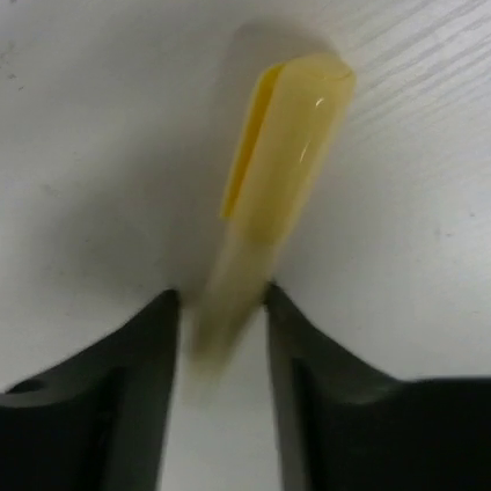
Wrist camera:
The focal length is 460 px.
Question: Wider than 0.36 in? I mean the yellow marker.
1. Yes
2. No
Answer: 1

